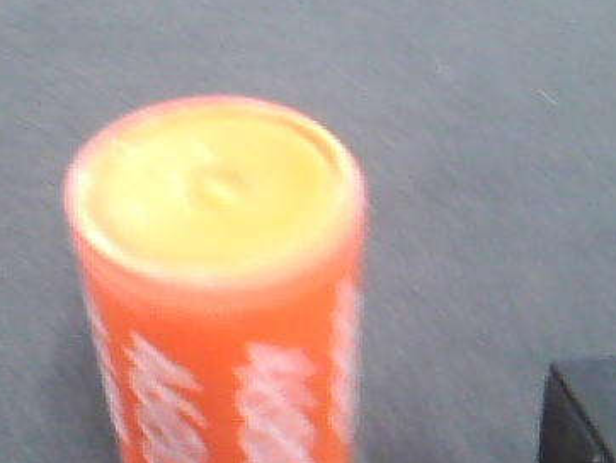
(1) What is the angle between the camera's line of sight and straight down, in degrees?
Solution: about 48°
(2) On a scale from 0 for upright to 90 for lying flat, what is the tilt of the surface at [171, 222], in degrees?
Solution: about 88°
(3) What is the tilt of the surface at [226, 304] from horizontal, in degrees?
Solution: about 75°
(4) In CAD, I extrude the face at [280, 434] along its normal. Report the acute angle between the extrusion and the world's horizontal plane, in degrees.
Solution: about 4°
